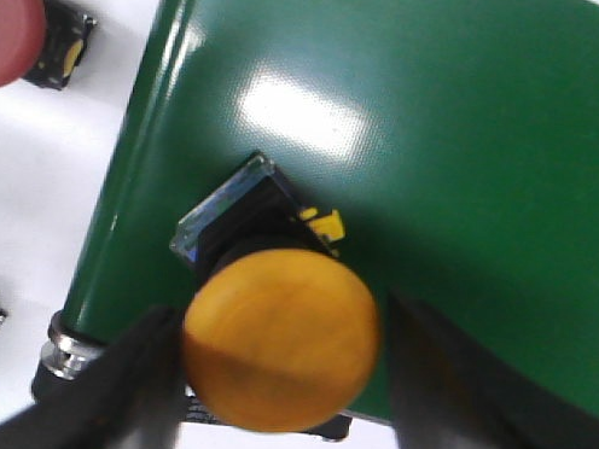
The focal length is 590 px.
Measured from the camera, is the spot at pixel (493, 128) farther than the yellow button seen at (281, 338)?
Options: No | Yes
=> Yes
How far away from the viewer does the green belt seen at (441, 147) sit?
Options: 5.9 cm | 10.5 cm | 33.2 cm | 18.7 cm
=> 18.7 cm
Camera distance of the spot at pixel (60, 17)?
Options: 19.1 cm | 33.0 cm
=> 19.1 cm
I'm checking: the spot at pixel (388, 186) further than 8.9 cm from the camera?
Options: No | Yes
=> Yes
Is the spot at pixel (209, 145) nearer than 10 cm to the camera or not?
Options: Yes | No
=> No
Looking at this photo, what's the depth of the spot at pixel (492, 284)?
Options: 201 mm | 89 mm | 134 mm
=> 201 mm
